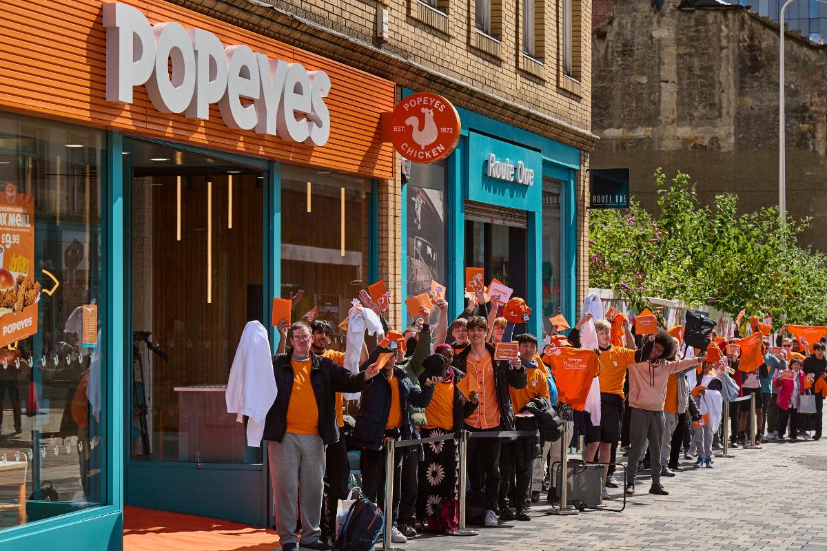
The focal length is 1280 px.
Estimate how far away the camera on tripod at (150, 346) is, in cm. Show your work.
Edges: (133, 348), (169, 356)
Physical span ~ 34.2 cm
Span in pixels = sqrt((169 - 133)**2 + (356 - 348)**2) = 37 px
Depth = focal length * physical span / span in pixels = 1280 * 34.2 / 37 = 1183.1 cm
